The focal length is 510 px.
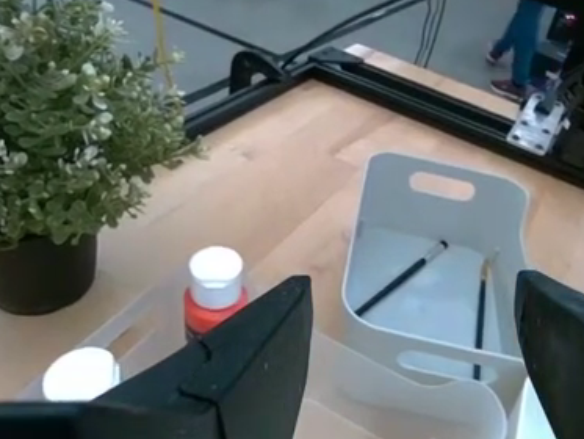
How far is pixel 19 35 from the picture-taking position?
0.23 metres

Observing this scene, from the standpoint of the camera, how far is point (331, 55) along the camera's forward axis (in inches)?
29.85

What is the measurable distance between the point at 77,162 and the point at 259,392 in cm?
21.8

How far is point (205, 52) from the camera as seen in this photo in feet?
9.88

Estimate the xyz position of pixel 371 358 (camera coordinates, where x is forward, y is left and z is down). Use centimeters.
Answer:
(29.7, -4.8, 8.2)

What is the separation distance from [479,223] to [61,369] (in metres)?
0.35

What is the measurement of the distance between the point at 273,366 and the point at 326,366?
0.25m

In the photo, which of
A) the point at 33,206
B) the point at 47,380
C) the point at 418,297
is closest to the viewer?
the point at 47,380

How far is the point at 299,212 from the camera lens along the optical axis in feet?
1.60

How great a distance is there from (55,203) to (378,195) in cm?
27.0

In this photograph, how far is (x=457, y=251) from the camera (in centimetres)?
46.0

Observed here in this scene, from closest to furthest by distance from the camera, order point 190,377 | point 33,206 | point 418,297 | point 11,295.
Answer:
1. point 190,377
2. point 33,206
3. point 11,295
4. point 418,297

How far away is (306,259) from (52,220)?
21.8cm

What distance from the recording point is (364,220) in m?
0.47

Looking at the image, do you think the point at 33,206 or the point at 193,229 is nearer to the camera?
the point at 33,206

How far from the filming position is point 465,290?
0.42m

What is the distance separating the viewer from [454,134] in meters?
0.64

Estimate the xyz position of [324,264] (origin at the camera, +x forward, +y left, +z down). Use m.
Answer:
(0.436, -0.029, 0.038)

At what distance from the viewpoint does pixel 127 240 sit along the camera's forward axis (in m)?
0.44

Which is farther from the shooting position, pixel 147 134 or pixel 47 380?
pixel 147 134

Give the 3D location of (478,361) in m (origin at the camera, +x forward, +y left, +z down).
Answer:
(0.281, -0.107, 0.081)

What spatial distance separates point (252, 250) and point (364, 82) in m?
0.37

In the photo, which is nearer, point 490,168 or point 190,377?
point 190,377
